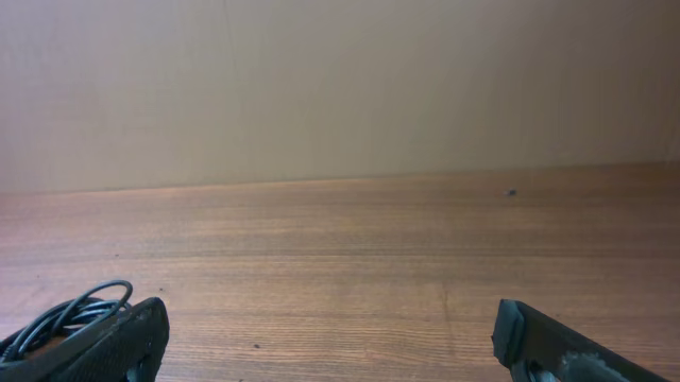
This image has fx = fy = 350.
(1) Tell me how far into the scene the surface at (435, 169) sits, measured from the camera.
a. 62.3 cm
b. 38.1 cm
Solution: a.
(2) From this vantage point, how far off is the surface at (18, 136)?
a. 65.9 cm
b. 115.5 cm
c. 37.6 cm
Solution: a.
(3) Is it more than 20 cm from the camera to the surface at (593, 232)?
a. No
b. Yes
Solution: b.
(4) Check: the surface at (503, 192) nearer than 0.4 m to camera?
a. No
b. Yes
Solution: a.
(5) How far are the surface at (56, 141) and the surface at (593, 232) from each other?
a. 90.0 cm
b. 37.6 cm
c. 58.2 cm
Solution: a.
